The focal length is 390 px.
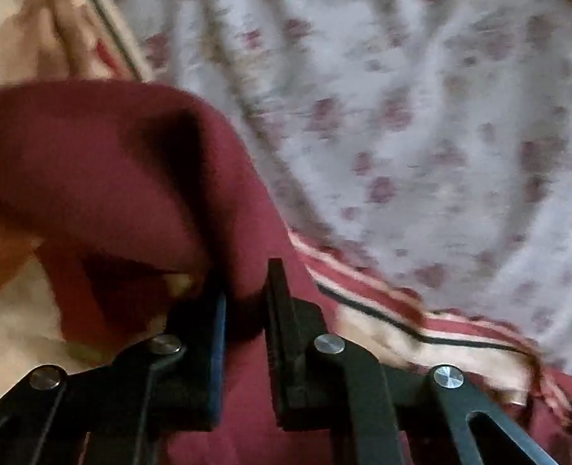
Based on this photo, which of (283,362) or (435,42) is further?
(435,42)

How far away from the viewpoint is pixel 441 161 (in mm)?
298

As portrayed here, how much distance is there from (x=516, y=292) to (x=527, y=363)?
0.102 metres

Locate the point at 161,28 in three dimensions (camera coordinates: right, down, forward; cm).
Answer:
(-8.9, -14.6, 24.3)

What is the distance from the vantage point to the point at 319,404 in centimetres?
7.0

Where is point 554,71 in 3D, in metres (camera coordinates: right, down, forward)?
(0.252, -0.133, 0.272)

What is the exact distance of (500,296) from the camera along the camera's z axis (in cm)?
34.1

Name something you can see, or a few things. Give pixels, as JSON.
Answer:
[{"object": "maroon sweatshirt", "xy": [121, 175]}]

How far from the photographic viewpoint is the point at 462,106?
29.1 centimetres

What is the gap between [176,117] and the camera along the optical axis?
0.115 metres

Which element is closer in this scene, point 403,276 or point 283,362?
point 283,362

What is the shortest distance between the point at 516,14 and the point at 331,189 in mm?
230

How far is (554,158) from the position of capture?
298mm

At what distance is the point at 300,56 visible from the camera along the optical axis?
262 millimetres

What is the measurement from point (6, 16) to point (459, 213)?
0.359m

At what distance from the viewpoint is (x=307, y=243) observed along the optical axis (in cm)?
30.1

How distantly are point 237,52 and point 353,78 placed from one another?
8.8 centimetres

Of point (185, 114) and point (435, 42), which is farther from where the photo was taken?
point (435, 42)
